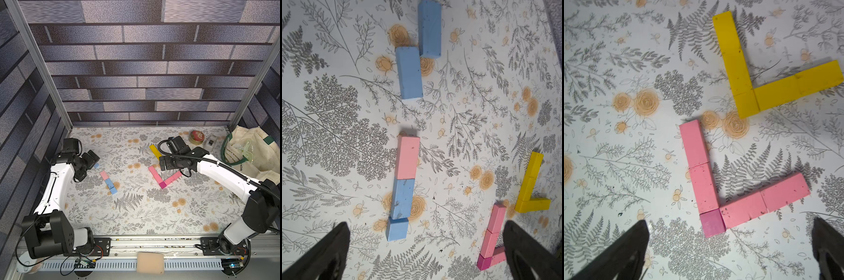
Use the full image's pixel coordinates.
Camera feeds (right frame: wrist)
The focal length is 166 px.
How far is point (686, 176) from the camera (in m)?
0.25
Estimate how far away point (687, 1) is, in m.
0.28
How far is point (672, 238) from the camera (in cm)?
24.7
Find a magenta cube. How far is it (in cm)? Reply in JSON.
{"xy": [711, 224], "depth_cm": 22.9}
